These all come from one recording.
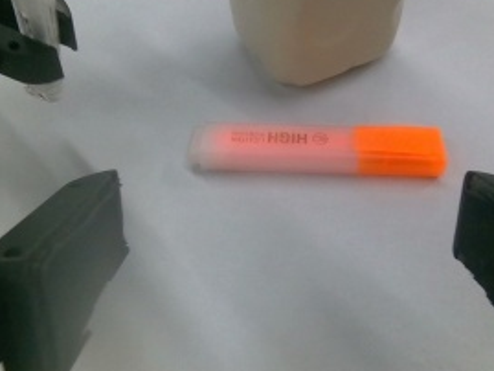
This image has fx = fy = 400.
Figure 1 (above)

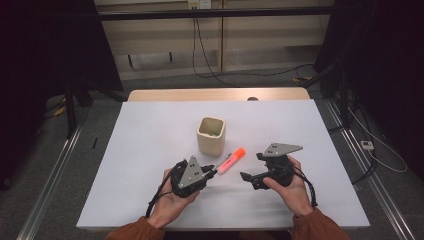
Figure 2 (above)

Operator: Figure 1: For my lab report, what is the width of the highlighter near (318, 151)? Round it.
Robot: 2 cm.
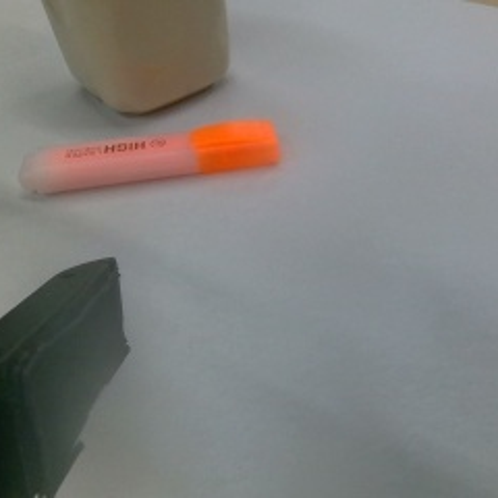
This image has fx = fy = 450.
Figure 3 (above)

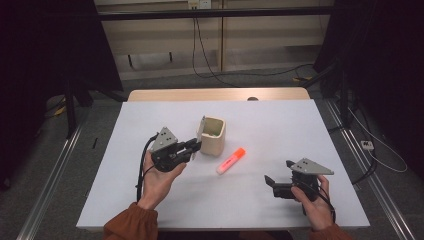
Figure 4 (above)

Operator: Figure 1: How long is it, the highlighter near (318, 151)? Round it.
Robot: 12 cm.
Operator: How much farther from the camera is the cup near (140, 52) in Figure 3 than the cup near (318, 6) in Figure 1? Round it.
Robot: 4 cm.
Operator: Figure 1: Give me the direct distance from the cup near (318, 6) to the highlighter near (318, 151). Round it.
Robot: 7 cm.
